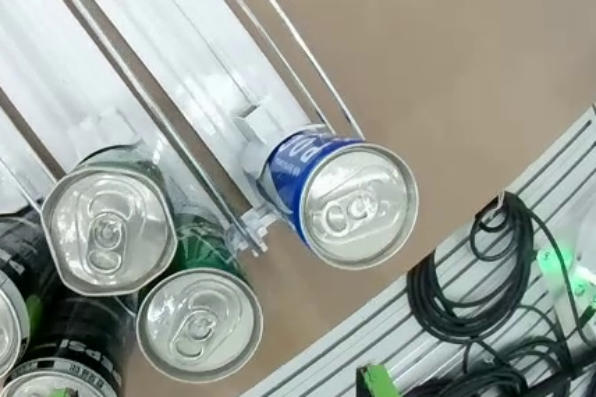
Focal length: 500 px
the blue can located at (346,192) width, estimated	49 mm
direct distance the green can located at (199,318)–the blue can located at (346,192)	76 mm
the blue can located at (346,192) depth (from camera)	193 mm
